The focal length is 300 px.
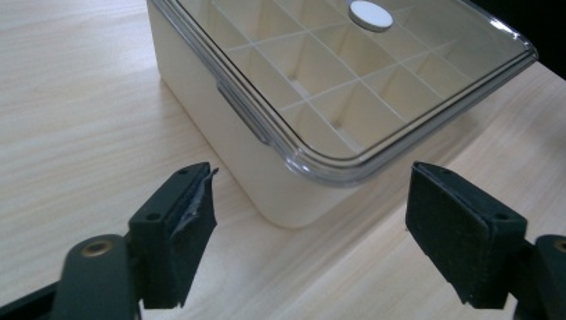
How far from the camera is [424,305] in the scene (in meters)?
0.194

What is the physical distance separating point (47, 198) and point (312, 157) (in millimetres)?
155

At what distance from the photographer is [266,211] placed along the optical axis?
0.188m

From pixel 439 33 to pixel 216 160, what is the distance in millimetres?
275

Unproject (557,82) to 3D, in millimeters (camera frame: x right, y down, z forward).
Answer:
(407, -115, 448)

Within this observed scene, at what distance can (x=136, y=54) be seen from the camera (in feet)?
0.824

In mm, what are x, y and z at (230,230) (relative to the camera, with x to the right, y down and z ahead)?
(-33, 44, 187)

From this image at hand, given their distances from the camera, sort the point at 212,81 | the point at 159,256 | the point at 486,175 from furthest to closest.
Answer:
the point at 486,175, the point at 212,81, the point at 159,256

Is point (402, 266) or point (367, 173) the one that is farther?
point (402, 266)

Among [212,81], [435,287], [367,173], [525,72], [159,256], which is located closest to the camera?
[159,256]

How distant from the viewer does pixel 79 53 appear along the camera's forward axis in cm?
23.6

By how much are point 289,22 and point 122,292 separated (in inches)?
9.99

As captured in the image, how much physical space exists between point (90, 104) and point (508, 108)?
44.1 centimetres

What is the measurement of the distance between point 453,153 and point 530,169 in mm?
94

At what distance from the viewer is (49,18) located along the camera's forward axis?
0.249 meters

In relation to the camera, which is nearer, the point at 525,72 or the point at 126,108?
the point at 126,108

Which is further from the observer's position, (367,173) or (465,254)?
(367,173)

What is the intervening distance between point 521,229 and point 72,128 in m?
0.237

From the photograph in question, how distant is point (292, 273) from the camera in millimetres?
183

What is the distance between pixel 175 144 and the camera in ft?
0.694

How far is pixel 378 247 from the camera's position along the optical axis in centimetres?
20.9

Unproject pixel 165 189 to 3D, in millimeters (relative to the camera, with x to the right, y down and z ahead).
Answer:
(-32, 8, 80)

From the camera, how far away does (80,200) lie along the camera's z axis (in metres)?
0.174
